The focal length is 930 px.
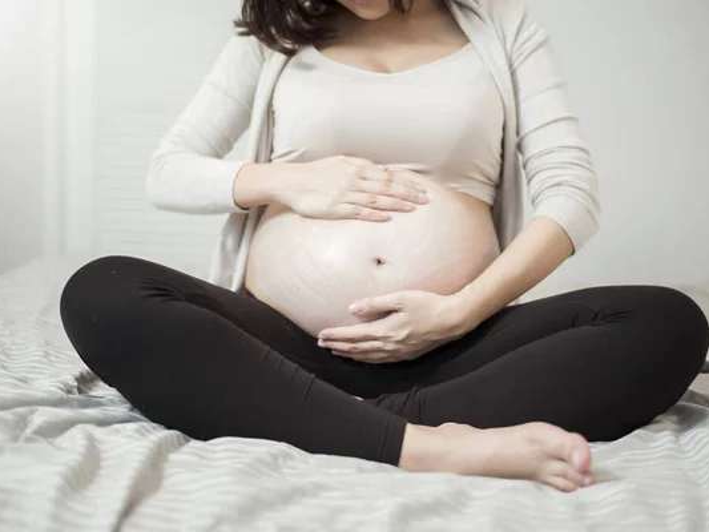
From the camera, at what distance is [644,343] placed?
958 millimetres

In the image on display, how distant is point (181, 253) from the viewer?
2.74 meters

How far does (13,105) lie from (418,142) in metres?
1.88

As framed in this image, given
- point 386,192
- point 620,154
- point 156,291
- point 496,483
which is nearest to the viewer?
point 496,483

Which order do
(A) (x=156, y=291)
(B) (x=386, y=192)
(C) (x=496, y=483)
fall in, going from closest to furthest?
(C) (x=496, y=483), (A) (x=156, y=291), (B) (x=386, y=192)

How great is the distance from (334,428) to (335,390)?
0.14 feet

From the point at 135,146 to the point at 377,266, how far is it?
1.74 m

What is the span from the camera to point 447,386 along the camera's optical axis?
990 millimetres

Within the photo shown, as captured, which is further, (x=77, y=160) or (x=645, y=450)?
(x=77, y=160)

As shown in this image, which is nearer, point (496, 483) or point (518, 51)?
point (496, 483)

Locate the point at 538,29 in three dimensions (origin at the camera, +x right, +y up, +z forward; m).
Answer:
(0.27, 0.34, 1.34)

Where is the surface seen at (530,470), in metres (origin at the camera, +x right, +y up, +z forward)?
(0.16, -0.18, 0.82)

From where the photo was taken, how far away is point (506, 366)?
3.22ft

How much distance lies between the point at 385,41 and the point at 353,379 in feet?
1.71

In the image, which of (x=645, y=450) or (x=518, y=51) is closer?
(x=645, y=450)

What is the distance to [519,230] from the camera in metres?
1.28

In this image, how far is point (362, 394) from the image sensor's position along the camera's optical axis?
1.12m

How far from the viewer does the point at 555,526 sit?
0.71 m

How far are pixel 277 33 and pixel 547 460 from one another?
777 mm

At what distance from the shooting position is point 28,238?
9.14ft

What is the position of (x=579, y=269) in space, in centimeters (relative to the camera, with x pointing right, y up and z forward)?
(64, -1, 265)

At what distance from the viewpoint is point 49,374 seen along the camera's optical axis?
1147 mm

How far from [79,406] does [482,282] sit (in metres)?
0.48
